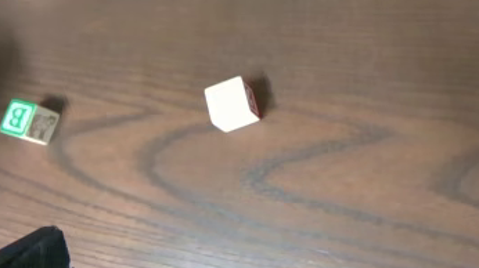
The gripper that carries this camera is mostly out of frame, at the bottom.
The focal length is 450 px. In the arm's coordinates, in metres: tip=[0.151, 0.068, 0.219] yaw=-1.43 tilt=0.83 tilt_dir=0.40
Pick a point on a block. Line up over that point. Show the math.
Block: pixel (230, 96)
Spot straight below the gripper: (370, 265)
Gap right in the picture ~ -0.094 m
Gap up in the picture ~ 0.119 m
Picture right, in the arm's axes = (cos(yaw), sin(yaw)) = (cos(-1.43), sin(-1.43)) = (0.140, -0.990)
Picture up, in the arm's axes = (-sin(yaw), cos(yaw)) = (0.990, 0.140)
Move = gap right * picture right + gap up * picture up = -0.094 * (0.140, -0.990) + 0.119 * (0.990, 0.140) = (0.105, 0.110) m
Target = tip + move = (0.151, 0.068) + (0.105, 0.110) = (0.256, 0.178) m
Distance to move = sqrt(0.105**2 + 0.110**2) = 0.152 m
Lined up to begin with (within 0.02 m)? 0.152 >= 0.02, so no
